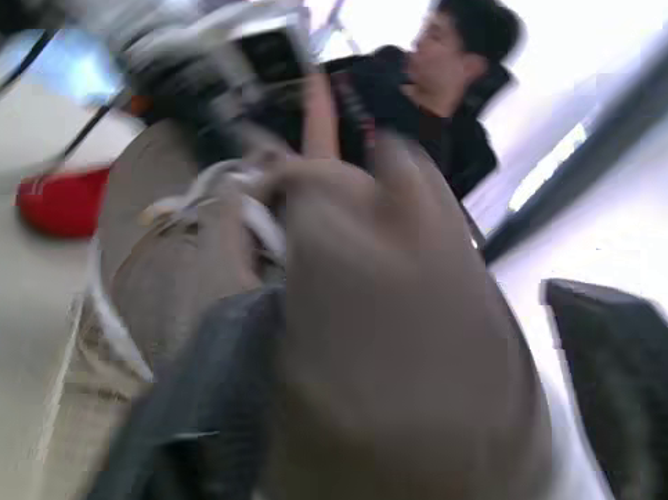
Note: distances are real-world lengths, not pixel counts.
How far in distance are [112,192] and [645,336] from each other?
0.235 m

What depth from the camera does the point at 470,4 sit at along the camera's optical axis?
3.232 feet

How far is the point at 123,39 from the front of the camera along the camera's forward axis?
306 mm

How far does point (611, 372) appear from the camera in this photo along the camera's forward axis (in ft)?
0.247

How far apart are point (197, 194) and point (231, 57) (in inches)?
4.73

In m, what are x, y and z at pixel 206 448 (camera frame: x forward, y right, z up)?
(0.070, -0.016, -0.026)

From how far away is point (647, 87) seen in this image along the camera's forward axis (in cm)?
93.1

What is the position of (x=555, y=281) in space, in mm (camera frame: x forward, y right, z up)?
(100, 42, -6)

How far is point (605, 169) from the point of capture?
101.3 cm

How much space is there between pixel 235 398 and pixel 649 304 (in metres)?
0.065

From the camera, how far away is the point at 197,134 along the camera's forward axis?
0.287 meters

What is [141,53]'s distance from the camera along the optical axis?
294 millimetres

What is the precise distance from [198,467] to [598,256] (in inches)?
41.65

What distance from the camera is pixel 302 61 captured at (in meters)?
0.316

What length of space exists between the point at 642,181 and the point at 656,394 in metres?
1.071

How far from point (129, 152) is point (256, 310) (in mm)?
213

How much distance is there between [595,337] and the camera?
80mm

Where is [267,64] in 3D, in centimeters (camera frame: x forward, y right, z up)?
(31.1, -3.7, 10.4)
